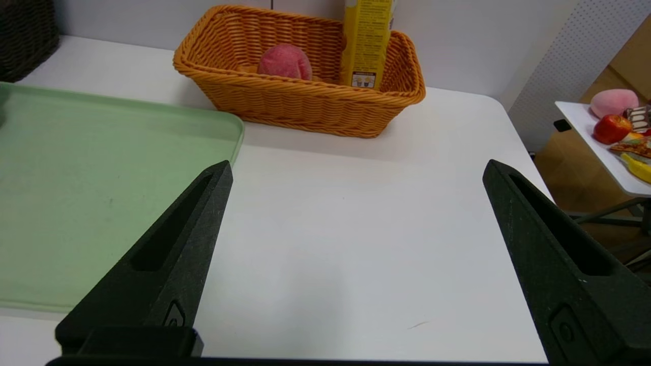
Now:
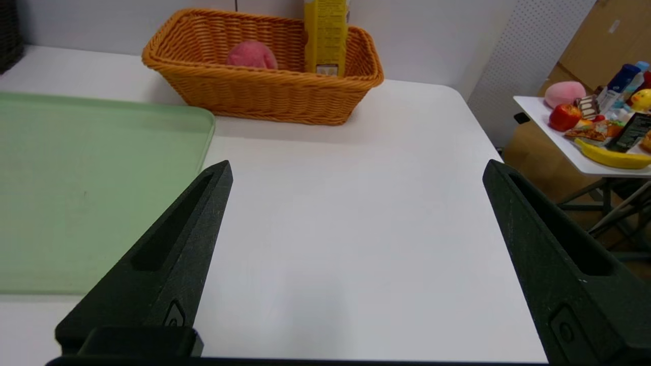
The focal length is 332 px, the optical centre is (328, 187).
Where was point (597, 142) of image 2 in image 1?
[646, 159]
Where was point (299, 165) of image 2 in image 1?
[328, 183]
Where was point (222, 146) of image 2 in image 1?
[249, 155]
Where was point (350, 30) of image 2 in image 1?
[391, 35]
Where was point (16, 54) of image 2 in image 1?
[51, 45]
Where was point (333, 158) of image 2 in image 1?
[364, 176]
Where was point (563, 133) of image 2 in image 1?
[608, 146]
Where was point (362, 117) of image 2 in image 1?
[397, 130]
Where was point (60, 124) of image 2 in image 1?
[90, 125]
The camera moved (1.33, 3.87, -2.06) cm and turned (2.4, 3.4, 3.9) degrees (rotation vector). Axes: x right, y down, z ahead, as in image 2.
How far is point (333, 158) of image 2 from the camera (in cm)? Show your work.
Same point in image 1: (364, 176)
Lens distortion: small
With the camera's turn undone = (364, 176) rotated by (-2.4, -3.4, -3.9) degrees = (344, 188)
Shift in y = 188 - 158 = 30 px
Pixels from centre = 188 - 187 = 1 px
Depth = (focal length * move down - pixels from centre * move ahead) / shift = (332 * 3.87 - 1 * (-2.06)) / 30 = (1284.84 - (-2.06)) / 30 = 1286.9 / 30 = 42.9 cm
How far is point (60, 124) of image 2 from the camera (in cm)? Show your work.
Same point in image 1: (90, 125)
Lens distortion: small
With the camera's turn undone = (90, 125) rotated by (-2.4, -3.4, -3.9) degrees = (57, 154)
Shift in y = 154 - 124 = 30 px
Pixels from centre = 154 - 187 = -33 px
Depth = (focal length * move down - pixels from centre * move ahead) / shift = (332 * 3.87 - (-33) * (-2.06)) / 30 = (1284.84 - 67.98) / 30 = 1216.86 / 30 = 40.6 cm
